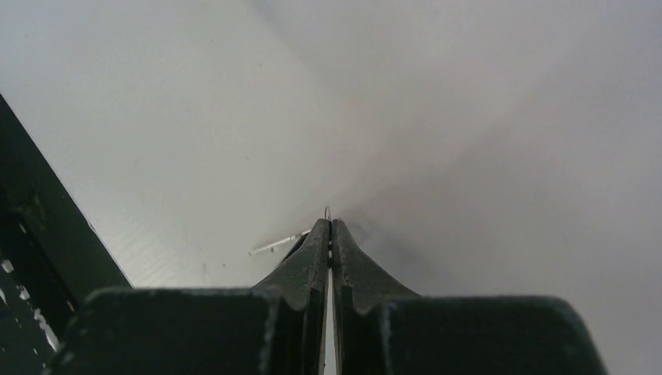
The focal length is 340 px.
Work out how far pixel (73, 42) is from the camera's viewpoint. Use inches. 8.5 in
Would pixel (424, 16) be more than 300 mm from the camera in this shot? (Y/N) N
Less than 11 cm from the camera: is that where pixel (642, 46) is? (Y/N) N
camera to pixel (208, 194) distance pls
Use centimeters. 19.2 cm
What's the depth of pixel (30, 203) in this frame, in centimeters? 18.8 cm
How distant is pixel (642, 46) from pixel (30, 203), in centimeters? 41.1 cm
